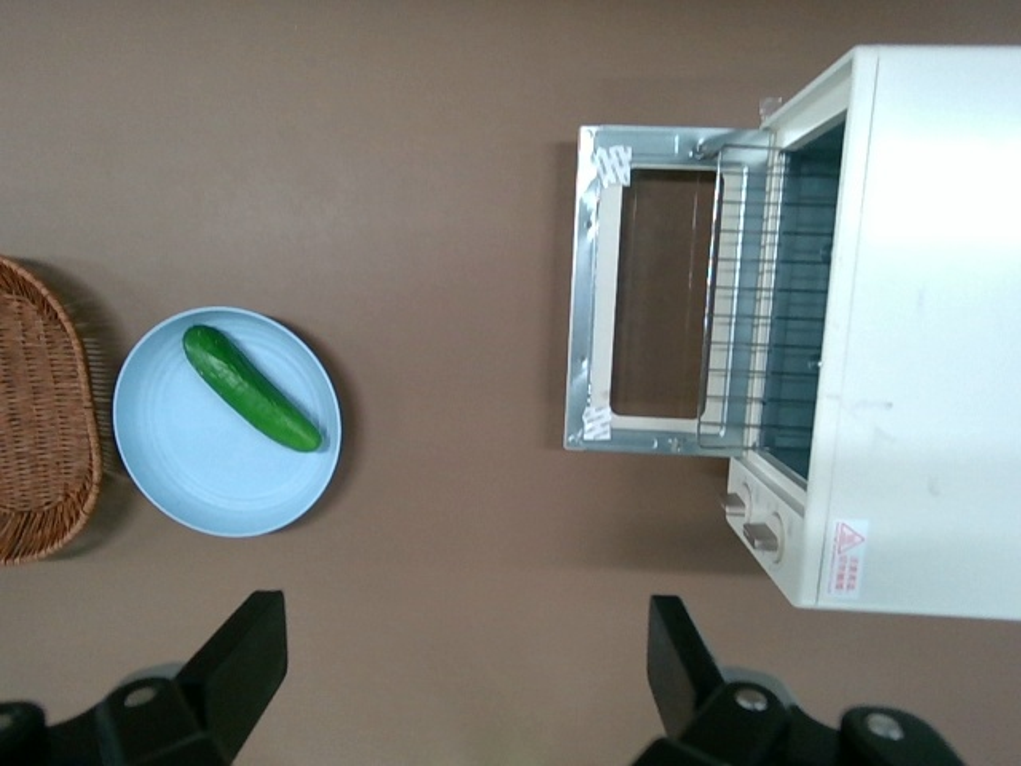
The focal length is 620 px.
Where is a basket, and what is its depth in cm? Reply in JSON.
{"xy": [40, 422], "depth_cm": 61.3}
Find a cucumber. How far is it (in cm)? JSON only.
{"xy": [249, 388], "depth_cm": 57.1}
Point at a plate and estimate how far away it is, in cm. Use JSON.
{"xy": [161, 455], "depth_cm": 61.1}
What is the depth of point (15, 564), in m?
0.602
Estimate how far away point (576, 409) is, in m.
0.577
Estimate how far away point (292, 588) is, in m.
0.641
